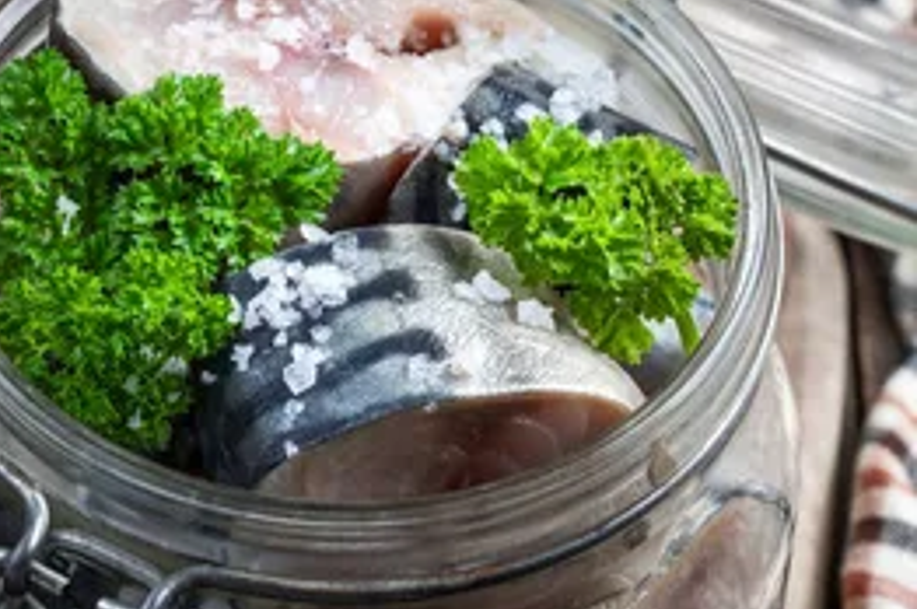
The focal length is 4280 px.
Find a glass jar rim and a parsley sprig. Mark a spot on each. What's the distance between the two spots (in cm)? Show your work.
Glass jar rim: at (355, 530), depth ≈ 48.2 cm
Parsley sprig: at (127, 232), depth ≈ 50.1 cm
Difference in the image plane ≈ 4.2 cm
Depth difference = 50.1 - 48.2 = 1.9 cm
Straight-line distance = sqrt(difference in the image plane^2 + depth difference^2) = sqrt(4.2^2 + 1.9^2) = 4.6 cm
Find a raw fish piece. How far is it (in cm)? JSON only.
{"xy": [302, 40], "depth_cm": 52.6}
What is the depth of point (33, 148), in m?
0.51
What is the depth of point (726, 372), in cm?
50.2
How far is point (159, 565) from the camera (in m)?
0.50
